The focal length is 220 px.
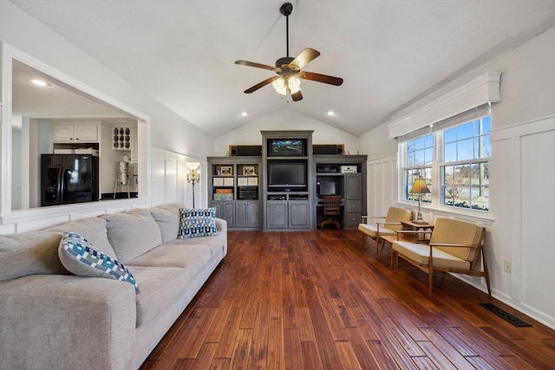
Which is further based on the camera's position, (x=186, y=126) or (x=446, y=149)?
(x=186, y=126)

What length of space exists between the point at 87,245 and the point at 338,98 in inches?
176

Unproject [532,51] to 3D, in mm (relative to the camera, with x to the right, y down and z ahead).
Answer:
(2276, -1190, 1946)

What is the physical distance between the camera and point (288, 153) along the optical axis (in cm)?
563

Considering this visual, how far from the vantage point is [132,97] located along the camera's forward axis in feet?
9.43

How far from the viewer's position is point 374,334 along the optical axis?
175cm

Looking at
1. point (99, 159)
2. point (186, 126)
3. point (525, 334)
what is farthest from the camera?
point (186, 126)

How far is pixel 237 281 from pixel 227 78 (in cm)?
310

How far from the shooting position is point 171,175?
3941 mm

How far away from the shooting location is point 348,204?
19.0ft

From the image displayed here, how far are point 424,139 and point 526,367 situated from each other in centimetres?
304

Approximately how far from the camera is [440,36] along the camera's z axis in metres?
2.27

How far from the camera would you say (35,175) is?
3514mm

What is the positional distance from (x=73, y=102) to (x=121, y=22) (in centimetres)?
185

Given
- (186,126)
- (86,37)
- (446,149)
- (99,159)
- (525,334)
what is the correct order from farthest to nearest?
(186,126), (99,159), (446,149), (86,37), (525,334)

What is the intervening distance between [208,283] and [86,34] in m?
2.84

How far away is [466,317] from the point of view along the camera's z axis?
1969 millimetres

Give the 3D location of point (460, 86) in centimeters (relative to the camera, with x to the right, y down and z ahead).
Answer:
(219, -118, 261)

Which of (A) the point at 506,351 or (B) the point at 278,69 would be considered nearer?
(A) the point at 506,351

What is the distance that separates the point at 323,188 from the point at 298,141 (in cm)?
145

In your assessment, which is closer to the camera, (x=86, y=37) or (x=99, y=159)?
(x=86, y=37)

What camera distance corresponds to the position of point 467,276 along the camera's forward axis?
265 cm

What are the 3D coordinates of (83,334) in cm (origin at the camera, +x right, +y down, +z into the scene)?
(-101, 78, 114)
